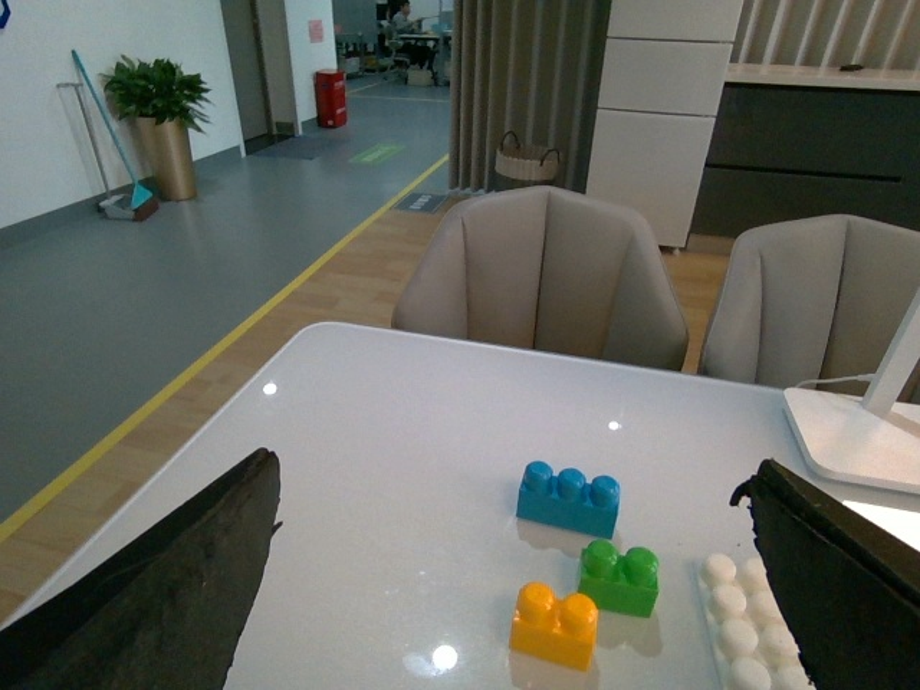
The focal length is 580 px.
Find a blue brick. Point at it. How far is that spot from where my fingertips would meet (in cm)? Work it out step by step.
Where the fingertips would meet: at (508, 473), depth ≈ 10.2 cm
Blue brick: at (564, 502), depth ≈ 54.5 cm
Ahead = object depth - fingertip depth = 54.5 - 10.2 = 44.3 cm
Right of the fingertips ≈ 9.2 cm
Down from the fingertips ≈ 12.1 cm
Distance = √(ahead² + right² + down²) = √(44.3² + 9.2² + 12.1²) = 46.8 cm
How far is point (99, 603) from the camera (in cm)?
6.4
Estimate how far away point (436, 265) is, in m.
0.934
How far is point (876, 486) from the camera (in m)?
0.639
